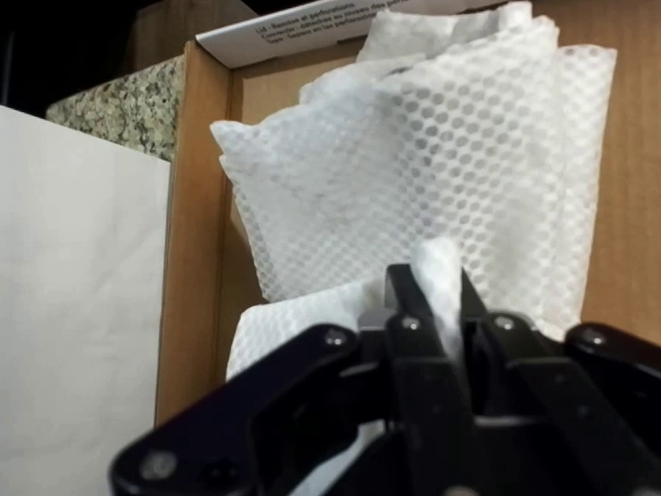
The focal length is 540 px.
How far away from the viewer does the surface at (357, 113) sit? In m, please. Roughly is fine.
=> ~0.21 m
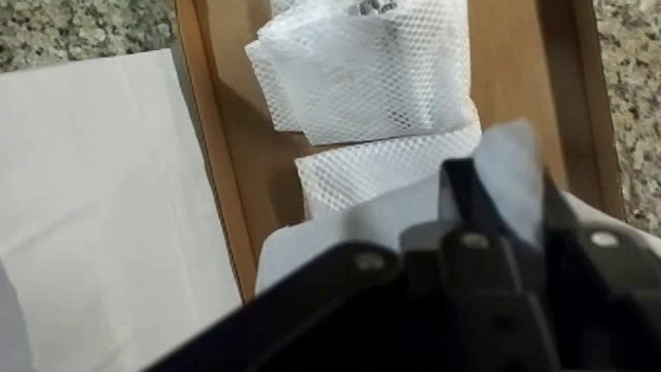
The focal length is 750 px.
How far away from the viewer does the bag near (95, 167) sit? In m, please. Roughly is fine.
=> ~0.44 m
